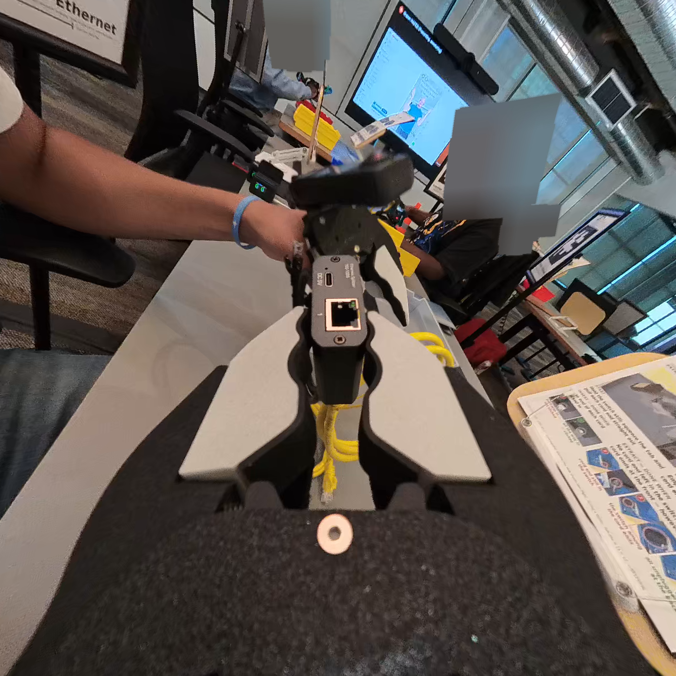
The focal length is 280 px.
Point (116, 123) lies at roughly 208.6 cm from the camera.
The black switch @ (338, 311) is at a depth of 11.5 cm.
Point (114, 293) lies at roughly 114.5 cm from the camera.
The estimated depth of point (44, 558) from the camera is 19.2 cm.
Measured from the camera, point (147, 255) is 138.6 cm away.
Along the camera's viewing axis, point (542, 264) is 110.4 cm out.
